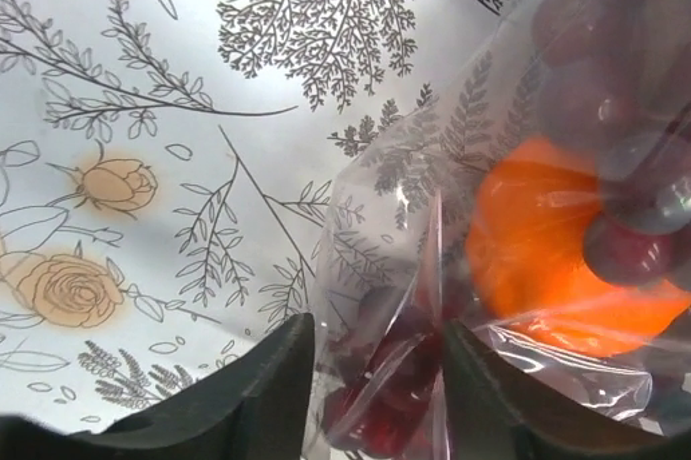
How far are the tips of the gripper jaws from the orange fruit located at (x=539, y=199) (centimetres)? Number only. 5.7
